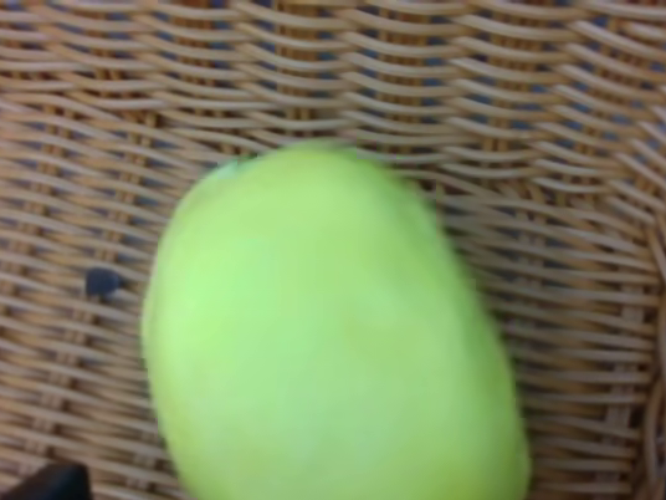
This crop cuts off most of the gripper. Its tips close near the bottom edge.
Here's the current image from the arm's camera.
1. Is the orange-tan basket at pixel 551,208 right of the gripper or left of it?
Right
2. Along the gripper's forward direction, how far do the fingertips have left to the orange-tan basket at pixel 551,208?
89 mm
